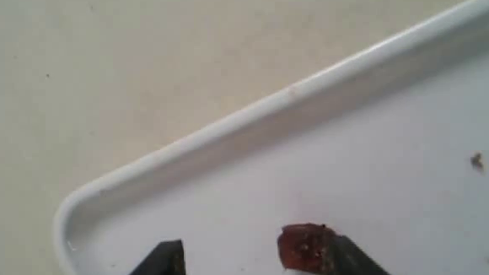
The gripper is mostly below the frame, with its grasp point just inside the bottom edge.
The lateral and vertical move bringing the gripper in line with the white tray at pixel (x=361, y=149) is 4.5 cm right and 1.6 cm up.
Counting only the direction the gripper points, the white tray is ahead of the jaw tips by 5.7 cm.
